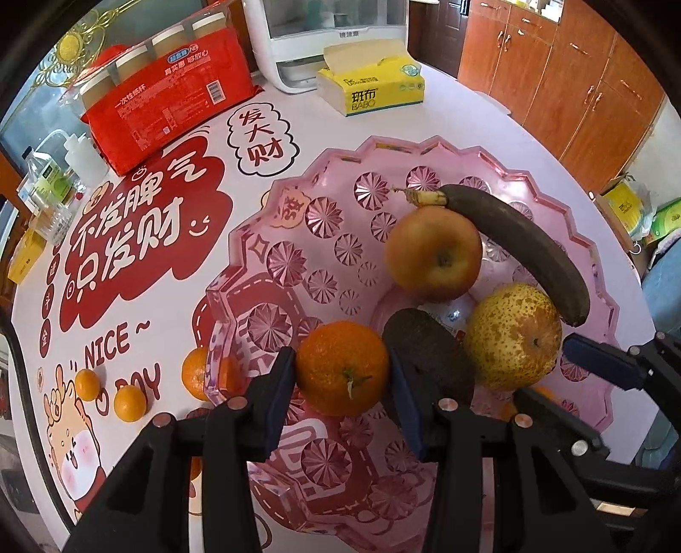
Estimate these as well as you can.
- Measure the spot at (401, 281) to the pink tray near (273, 200), straight line.
- 3.7 in.
- From the mandarin near (343, 368), how far is the spot at (286, 128)?
- 12.6 in.
- I need to know: is the mandarin near (343, 368) over 3 in from the camera? (Y/N)
- Y.
- I want to know how far the pink tray near (273, 200) is from the camera.
- 6.0 in.
- Report the depth value at the spot at (276, 230).
- 6.2 in.
- Work out which of the spot at (233, 254) and the spot at (363, 257) is closer to the camera.
- The spot at (233, 254).
- The spot at (289, 291) from the spot at (178, 344), distance?
- 4.7 in.
